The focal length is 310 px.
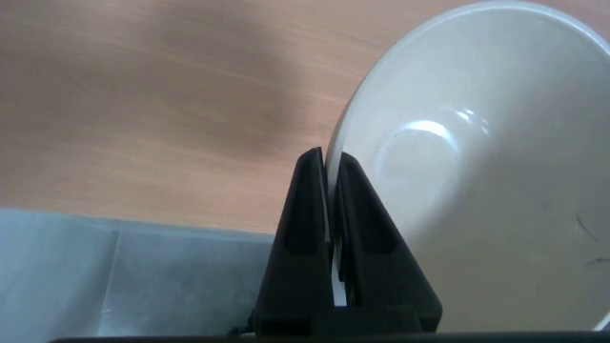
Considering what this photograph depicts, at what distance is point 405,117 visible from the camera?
15.1cm

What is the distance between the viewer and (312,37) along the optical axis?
31.0cm

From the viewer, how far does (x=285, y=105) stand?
280mm

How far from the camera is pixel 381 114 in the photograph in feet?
0.473

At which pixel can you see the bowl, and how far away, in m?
(477, 171), 0.159 m

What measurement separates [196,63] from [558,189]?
257 mm

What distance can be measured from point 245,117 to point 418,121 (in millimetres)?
154

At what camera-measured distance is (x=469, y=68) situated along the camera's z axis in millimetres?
136

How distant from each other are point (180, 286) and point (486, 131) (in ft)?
3.165

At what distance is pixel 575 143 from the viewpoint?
0.130 meters

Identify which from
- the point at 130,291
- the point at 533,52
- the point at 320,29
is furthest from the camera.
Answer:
the point at 130,291

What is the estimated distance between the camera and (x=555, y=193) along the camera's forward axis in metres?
0.136

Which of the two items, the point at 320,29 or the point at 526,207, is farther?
the point at 320,29

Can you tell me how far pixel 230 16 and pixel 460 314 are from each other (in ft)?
0.947

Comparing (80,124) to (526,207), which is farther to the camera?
(80,124)

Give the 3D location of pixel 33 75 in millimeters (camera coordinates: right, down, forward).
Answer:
(-188, -68, 215)

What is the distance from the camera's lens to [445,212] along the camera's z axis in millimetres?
161

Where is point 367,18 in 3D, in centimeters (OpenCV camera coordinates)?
(7.1, -17.3, 34.5)
